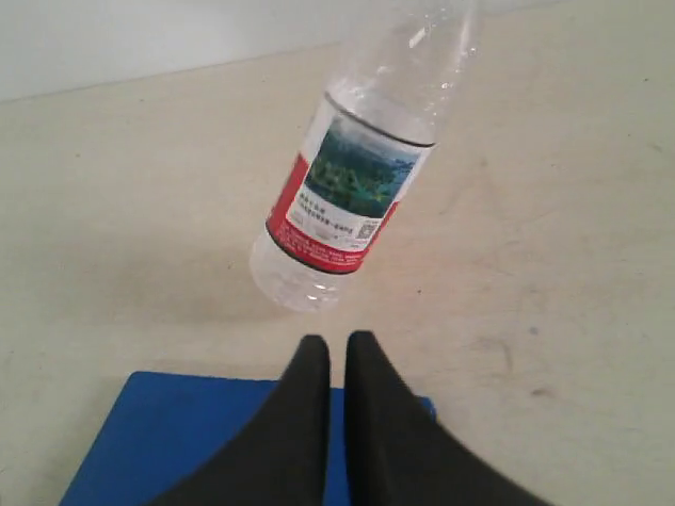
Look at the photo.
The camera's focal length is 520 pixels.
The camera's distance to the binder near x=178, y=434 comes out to 0.302m.
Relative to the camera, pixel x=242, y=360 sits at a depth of 0.336m.
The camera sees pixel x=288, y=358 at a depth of 0.328m.
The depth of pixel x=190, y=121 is 0.552m.
